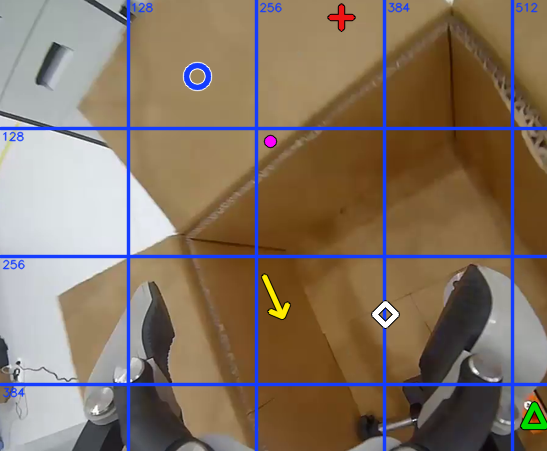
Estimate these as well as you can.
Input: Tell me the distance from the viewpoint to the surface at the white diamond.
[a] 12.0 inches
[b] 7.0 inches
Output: [a] 12.0 inches
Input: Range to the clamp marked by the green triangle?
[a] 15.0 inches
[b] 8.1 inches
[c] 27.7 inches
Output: [b] 8.1 inches
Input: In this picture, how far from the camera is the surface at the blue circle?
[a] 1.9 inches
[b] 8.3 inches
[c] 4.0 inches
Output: [b] 8.3 inches
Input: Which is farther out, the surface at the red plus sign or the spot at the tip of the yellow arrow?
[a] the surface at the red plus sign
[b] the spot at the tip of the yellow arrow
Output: [b] the spot at the tip of the yellow arrow
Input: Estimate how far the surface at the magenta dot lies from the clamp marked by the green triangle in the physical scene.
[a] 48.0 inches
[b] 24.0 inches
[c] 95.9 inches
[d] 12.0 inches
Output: [d] 12.0 inches
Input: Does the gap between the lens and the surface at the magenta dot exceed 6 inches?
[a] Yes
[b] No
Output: [a] Yes
